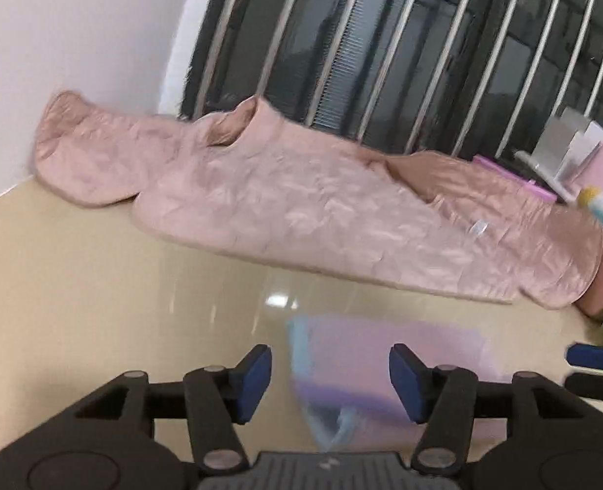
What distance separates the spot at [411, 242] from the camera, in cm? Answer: 50.6
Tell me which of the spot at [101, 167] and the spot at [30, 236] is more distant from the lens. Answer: spot at [101, 167]
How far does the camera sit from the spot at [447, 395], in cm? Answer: 8.1
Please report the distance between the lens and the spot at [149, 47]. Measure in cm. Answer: 67.5
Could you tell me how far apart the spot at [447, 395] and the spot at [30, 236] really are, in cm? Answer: 36.6
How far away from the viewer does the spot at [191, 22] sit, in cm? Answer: 79.8
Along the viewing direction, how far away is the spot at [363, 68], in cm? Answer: 86.5
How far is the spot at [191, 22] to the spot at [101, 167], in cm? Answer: 59.6
